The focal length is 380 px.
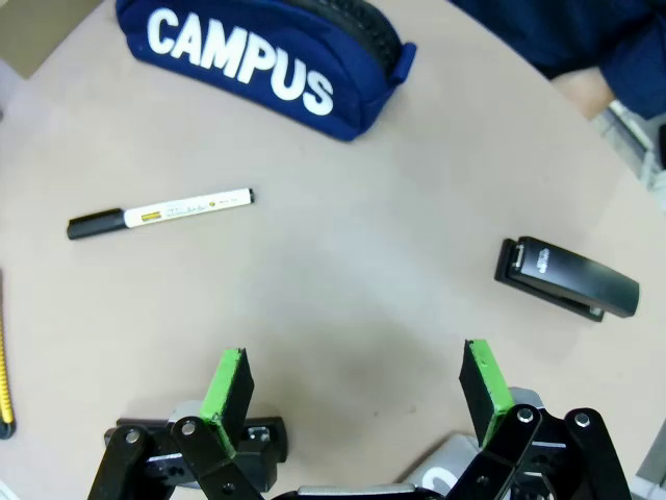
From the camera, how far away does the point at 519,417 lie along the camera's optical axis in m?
0.086

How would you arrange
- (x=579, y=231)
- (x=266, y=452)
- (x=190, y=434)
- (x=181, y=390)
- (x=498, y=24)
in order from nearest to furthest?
1. (x=190, y=434)
2. (x=266, y=452)
3. (x=181, y=390)
4. (x=579, y=231)
5. (x=498, y=24)

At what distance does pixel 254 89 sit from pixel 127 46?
128 mm

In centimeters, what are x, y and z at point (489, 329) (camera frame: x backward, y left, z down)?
(-25.4, -11.2, 5.2)

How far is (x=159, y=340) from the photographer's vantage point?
0.753ft

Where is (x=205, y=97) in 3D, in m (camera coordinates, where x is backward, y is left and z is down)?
(-0.247, 0.092, -0.116)

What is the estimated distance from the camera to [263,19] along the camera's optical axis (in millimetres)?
189

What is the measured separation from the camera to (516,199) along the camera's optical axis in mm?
266

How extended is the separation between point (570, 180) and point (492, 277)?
0.391 ft

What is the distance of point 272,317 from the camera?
239 mm

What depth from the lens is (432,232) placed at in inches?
10.07

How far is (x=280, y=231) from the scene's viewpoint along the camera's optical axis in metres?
0.245

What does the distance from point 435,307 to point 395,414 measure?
0.256 feet

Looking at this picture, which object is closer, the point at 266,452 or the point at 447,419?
the point at 266,452

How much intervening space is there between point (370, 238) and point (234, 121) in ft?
0.410

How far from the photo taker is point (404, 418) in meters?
0.242

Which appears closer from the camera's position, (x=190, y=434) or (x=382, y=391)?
(x=190, y=434)
